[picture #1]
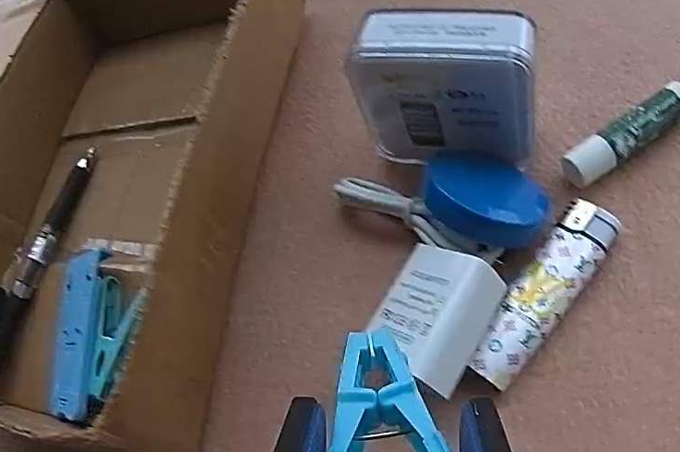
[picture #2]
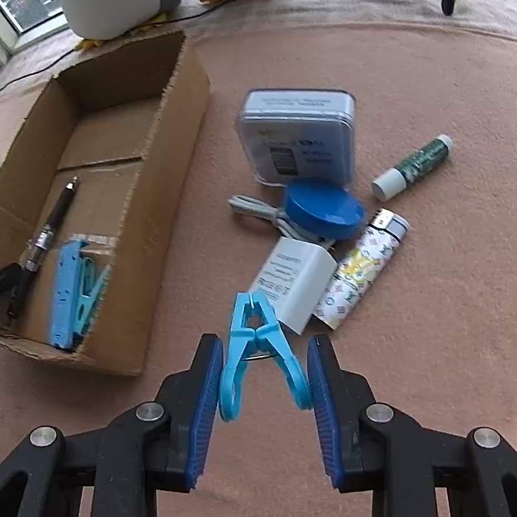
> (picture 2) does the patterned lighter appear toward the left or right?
Right.
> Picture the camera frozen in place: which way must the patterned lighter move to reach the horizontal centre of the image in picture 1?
Left.
